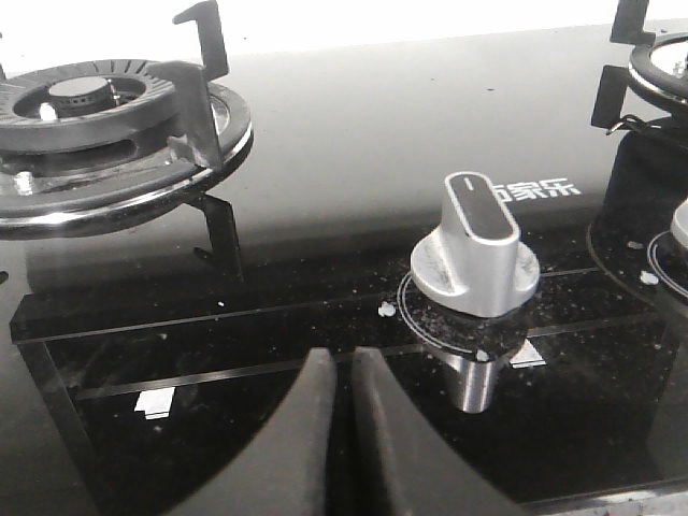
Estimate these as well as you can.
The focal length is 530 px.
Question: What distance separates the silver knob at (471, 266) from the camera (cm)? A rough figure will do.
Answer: Roughly 16 centimetres.

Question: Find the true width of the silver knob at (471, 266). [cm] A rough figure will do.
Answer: Roughly 4 centimetres.

